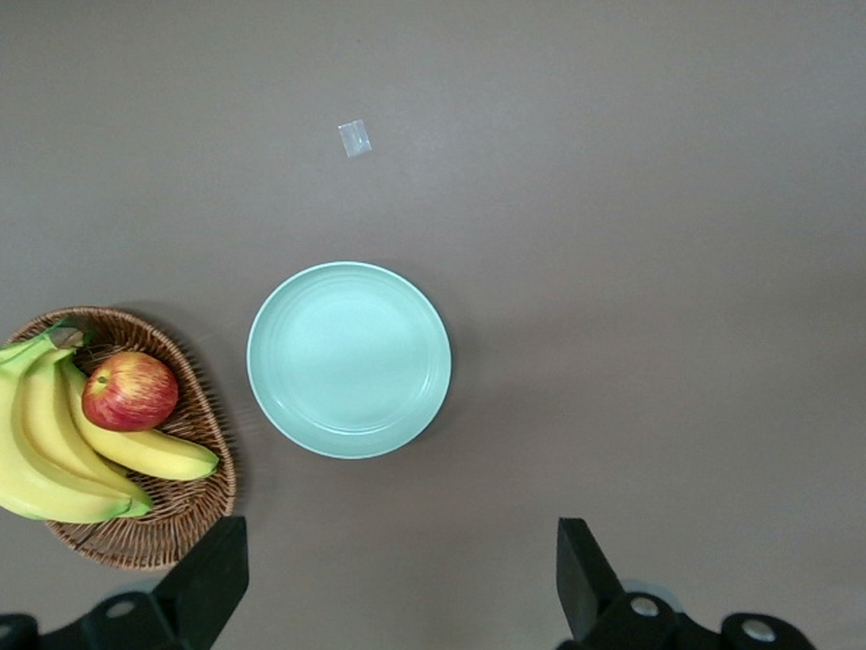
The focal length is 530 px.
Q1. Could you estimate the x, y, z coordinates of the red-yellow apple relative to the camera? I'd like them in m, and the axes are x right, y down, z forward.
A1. (-0.270, 0.055, 0.459)

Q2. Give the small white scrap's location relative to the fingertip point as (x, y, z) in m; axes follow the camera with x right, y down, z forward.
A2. (-0.066, -0.242, 0.332)

